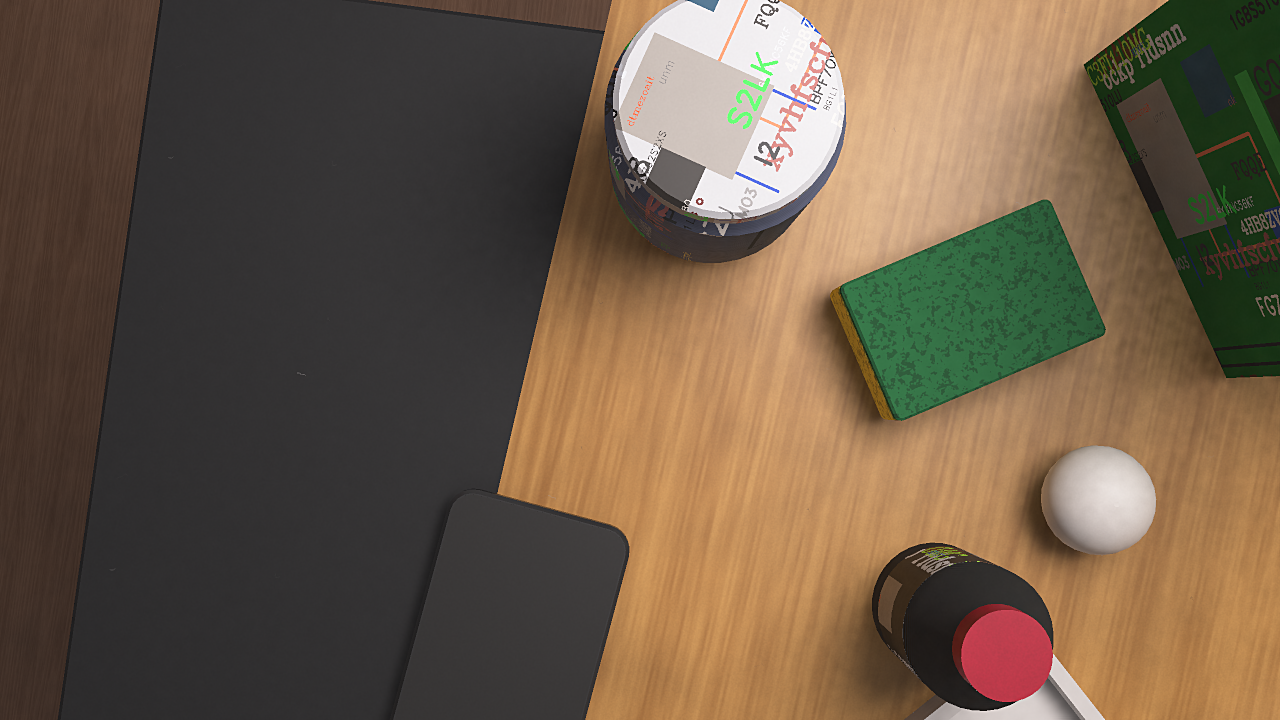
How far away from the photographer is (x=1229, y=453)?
558mm

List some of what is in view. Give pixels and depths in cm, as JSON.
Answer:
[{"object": "jar", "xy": [722, 125], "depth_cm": 44.4}, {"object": "bottle", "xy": [964, 626], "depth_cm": 45.2}]

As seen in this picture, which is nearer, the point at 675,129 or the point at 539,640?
the point at 675,129

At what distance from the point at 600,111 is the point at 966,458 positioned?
207 millimetres

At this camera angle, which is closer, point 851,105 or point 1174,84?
point 1174,84

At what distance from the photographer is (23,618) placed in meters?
1.467

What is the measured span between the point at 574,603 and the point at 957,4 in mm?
291

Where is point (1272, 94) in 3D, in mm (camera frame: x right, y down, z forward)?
(201, -84, 433)

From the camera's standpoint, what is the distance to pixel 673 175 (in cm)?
44.3

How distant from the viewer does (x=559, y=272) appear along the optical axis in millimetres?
560

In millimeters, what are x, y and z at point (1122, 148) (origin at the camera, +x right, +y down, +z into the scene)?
(198, -87, 560)

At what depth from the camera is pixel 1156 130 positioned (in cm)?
52.3

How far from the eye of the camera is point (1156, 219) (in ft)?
1.828

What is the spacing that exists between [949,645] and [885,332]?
0.125m

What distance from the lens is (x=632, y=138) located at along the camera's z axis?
44.4 cm

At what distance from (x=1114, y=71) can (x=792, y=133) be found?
0.170 meters

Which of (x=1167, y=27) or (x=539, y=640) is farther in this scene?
(x=539, y=640)

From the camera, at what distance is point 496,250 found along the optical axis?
56.0cm
